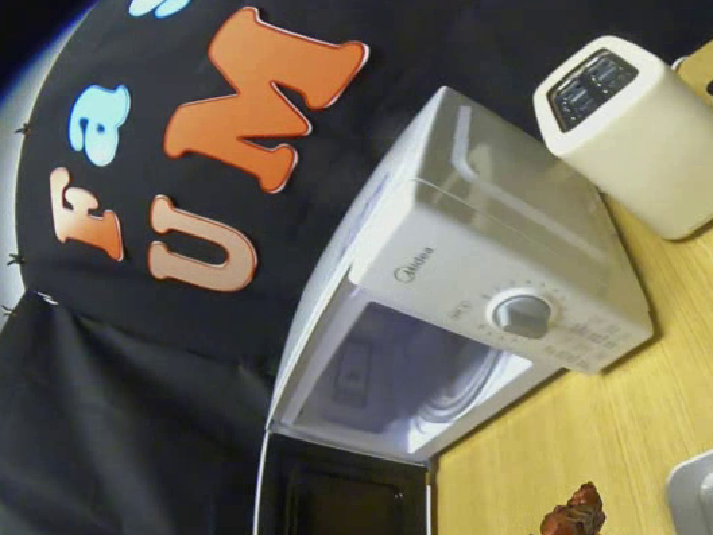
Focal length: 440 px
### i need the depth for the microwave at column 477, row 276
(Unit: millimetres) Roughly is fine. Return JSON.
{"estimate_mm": 275}

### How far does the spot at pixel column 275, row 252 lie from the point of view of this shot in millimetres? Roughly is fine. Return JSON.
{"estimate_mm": 962}

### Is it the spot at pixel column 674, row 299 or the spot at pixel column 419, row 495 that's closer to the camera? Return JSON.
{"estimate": "spot at pixel column 674, row 299"}

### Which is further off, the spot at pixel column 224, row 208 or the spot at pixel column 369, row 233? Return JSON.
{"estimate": "spot at pixel column 224, row 208"}

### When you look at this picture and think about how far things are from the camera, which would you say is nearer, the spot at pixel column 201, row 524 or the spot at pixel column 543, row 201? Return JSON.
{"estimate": "spot at pixel column 543, row 201"}

